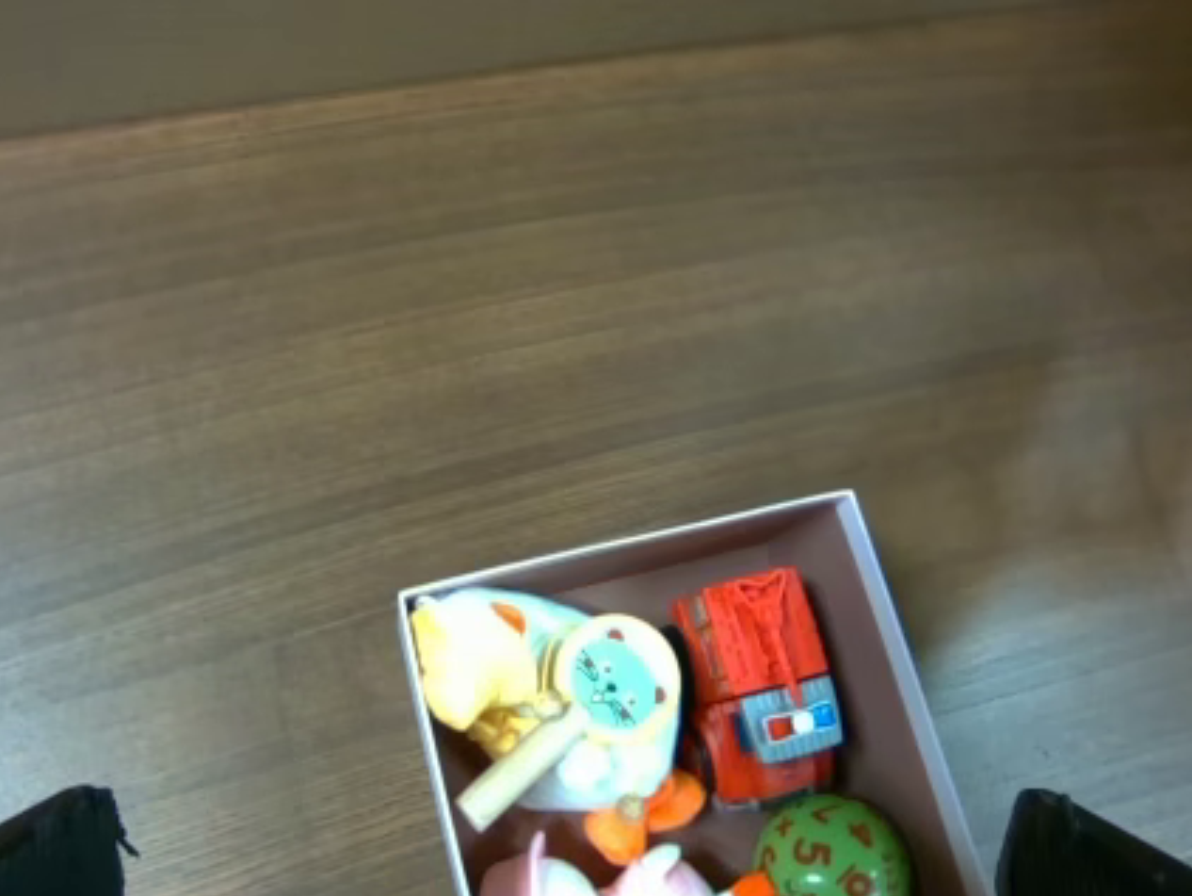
The span of the red toy near column 769, row 710 from edge to edge is 55 mm.
The span of the red toy near column 769, row 710 along its longest direction is 93 mm.
The photo places the yellow disc rattle near column 611, row 682 at a depth of 351 mm.
